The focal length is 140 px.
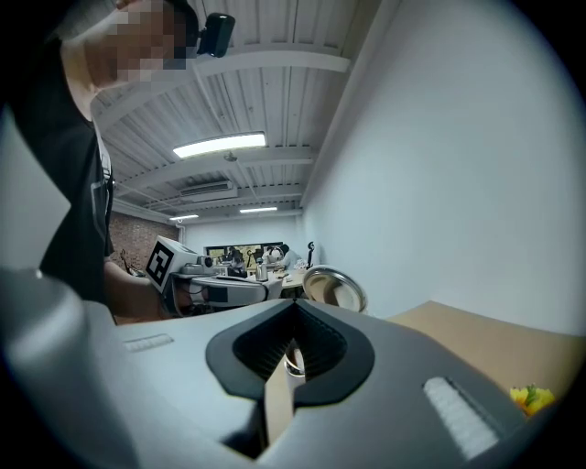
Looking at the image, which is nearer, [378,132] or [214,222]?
[378,132]

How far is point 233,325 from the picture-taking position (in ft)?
0.222

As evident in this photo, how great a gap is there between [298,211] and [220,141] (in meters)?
3.244

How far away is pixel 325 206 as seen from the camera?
235.3 cm

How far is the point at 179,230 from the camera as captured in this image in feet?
14.933

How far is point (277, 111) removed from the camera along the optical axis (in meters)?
1.469

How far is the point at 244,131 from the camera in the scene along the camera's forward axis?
175.8 centimetres

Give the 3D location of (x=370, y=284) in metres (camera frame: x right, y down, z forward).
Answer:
(0.734, 0.510, 1.186)

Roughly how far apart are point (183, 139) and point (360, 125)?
248.6cm

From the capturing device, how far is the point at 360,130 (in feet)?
3.383

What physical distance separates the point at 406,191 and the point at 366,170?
487mm

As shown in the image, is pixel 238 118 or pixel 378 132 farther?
pixel 238 118

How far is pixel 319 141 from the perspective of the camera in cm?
184.8

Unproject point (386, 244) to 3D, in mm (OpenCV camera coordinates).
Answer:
(717, 97, 951)

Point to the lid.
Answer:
(333, 288)

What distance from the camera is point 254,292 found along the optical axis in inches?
6.53

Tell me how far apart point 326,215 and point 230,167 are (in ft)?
6.210

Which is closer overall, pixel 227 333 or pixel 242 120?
pixel 227 333
